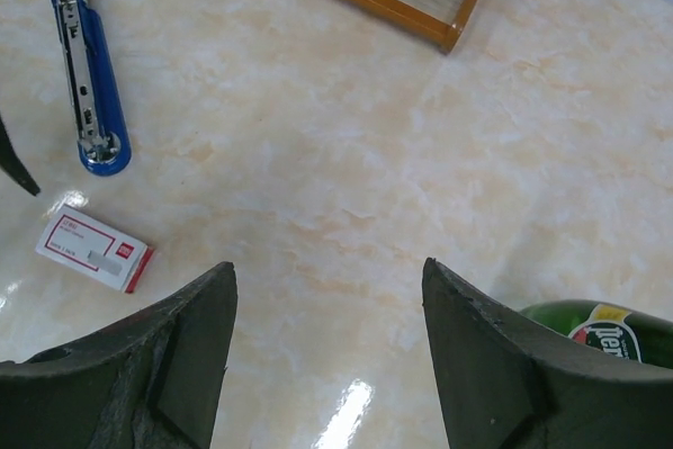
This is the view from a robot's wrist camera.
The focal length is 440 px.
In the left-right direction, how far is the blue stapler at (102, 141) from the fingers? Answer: 17.6cm to the left.
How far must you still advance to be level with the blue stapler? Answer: 17.3cm.
